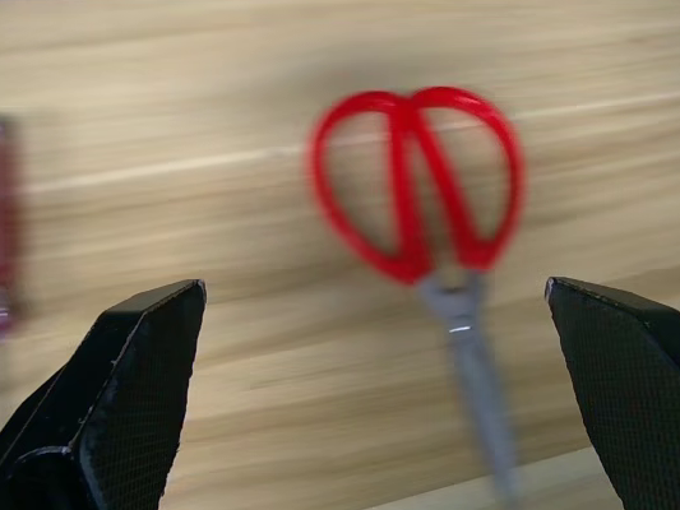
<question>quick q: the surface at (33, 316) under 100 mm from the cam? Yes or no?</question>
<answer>no</answer>
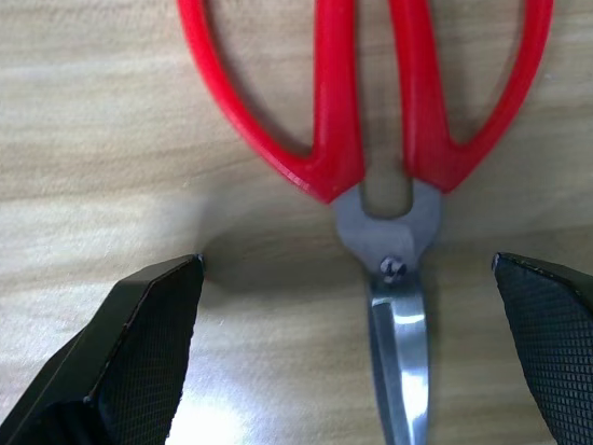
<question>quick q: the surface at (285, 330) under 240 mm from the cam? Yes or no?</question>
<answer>yes</answer>
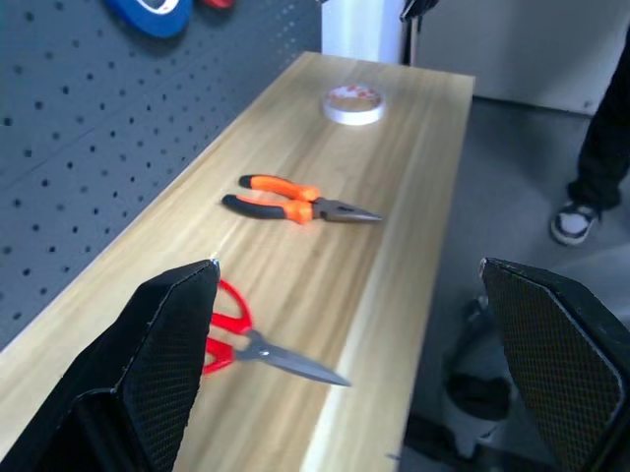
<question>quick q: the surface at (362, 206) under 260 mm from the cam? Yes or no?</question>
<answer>no</answer>
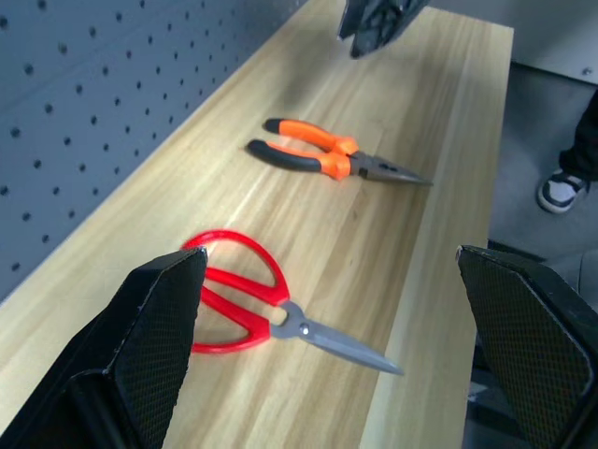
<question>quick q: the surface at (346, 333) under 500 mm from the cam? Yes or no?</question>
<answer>yes</answer>
